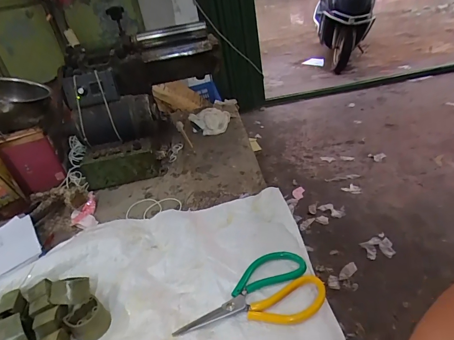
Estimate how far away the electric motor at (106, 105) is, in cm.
70.2
